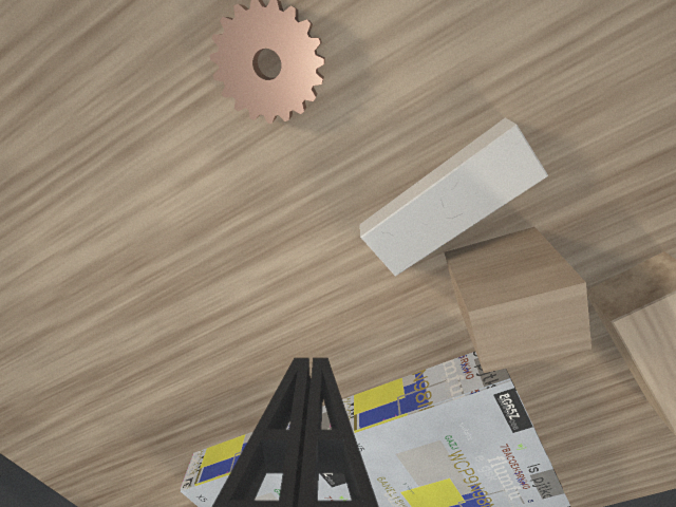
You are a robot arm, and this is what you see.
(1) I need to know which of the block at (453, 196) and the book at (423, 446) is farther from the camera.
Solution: the book
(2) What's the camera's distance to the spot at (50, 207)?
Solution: 212 mm
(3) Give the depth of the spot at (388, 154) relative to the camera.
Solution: 192 mm
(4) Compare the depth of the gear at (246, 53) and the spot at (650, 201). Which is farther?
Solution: the spot at (650, 201)
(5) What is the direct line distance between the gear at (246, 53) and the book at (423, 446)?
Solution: 232 mm
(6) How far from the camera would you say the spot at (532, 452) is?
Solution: 247 mm
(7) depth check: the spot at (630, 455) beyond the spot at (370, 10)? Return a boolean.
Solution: true
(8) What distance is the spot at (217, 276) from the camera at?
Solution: 228 mm
